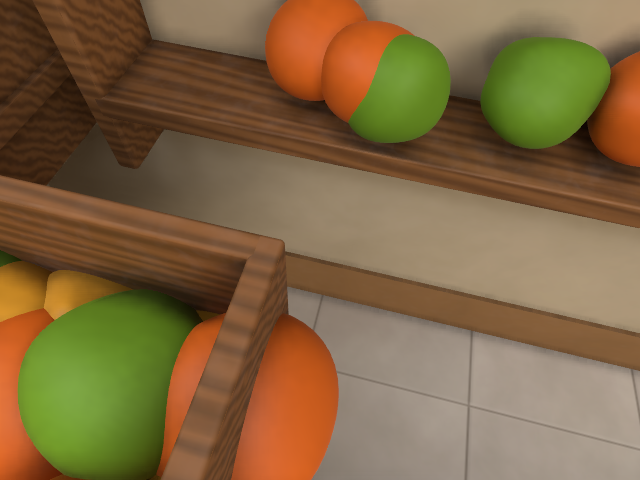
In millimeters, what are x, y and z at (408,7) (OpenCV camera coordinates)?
(150, -394, 698)

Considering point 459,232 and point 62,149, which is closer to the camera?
point 62,149

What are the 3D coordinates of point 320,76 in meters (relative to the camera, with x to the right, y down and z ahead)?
(0.001, -0.253, 0.637)

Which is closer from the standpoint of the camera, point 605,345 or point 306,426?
point 306,426

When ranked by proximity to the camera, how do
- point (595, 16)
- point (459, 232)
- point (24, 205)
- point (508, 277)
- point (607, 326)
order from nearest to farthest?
point (24, 205)
point (595, 16)
point (459, 232)
point (508, 277)
point (607, 326)

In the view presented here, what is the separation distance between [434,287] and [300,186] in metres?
0.611

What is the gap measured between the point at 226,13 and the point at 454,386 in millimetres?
1366

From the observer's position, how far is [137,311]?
45.9cm

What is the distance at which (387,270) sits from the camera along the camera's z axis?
1.419 metres

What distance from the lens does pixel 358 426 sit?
4.608 feet

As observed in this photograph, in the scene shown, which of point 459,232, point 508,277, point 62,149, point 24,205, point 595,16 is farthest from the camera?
point 508,277

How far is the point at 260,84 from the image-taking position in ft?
2.648

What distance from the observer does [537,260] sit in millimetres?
1177

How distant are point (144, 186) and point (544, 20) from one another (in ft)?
3.852

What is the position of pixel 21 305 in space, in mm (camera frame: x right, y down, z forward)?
(-349, 77, 482)

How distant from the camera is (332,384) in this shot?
1.578ft

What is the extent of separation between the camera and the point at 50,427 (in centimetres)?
38.3

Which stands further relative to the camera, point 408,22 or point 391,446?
point 391,446

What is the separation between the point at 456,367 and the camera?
5.014 ft

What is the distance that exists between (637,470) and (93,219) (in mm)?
1782

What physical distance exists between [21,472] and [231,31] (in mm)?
770

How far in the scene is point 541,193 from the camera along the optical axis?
0.701 m

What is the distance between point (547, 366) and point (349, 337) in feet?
2.455
